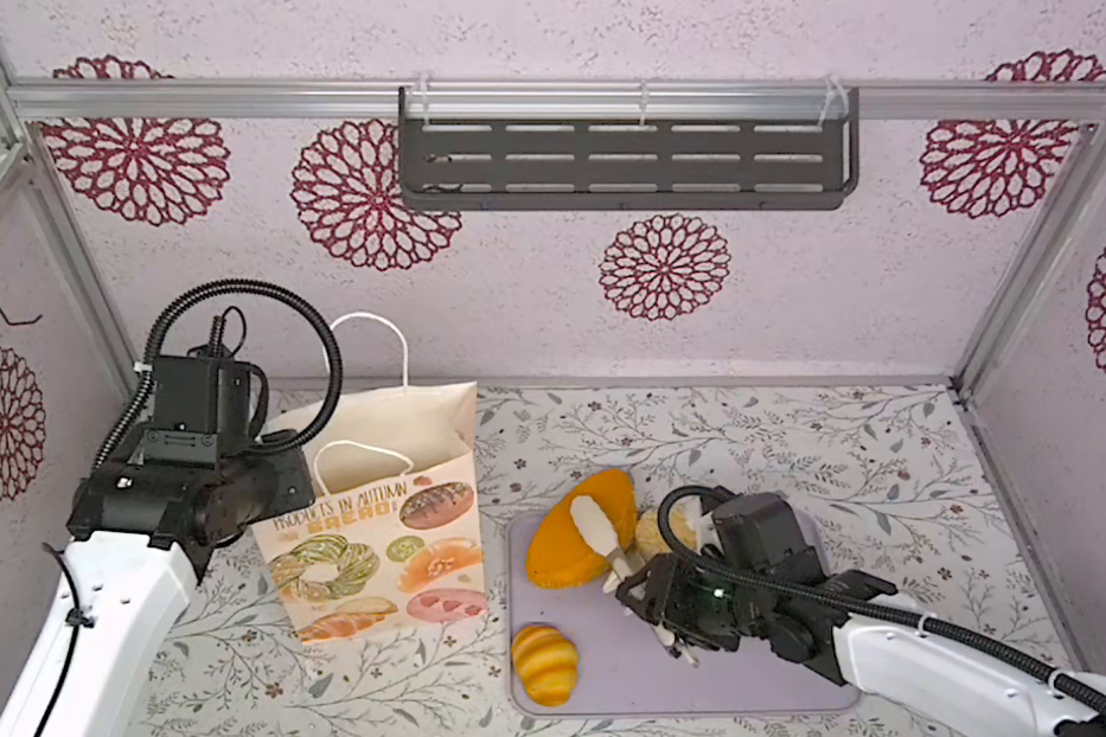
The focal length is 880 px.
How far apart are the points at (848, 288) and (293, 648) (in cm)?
83.8
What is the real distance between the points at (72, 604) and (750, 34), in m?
0.836
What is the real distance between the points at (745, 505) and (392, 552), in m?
0.351
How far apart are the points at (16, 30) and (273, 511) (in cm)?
60.6
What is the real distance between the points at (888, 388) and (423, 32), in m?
0.780
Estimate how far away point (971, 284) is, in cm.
116.9
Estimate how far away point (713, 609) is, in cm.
77.3
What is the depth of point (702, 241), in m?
1.120
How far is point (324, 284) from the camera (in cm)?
115.4
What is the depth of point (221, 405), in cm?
60.2
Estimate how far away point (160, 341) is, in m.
0.592
